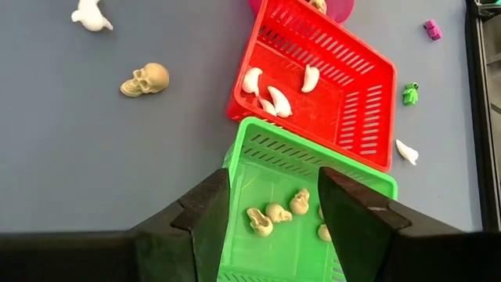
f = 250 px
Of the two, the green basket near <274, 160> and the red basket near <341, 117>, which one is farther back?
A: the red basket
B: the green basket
A: the red basket
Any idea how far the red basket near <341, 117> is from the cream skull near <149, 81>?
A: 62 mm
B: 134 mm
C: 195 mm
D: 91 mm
C: 195 mm
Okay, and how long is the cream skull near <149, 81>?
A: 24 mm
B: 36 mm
B: 36 mm
